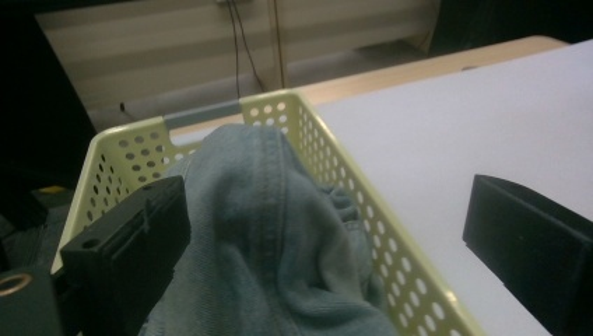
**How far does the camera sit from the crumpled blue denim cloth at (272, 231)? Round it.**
Maybe 6 inches.

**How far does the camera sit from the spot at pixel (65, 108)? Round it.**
Maybe 40 inches.

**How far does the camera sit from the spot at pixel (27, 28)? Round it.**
Maybe 33 inches.

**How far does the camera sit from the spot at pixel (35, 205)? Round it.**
Maybe 48 inches.

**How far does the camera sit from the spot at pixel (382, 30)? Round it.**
Maybe 66 inches.

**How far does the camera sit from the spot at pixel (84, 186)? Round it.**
Maybe 9 inches.

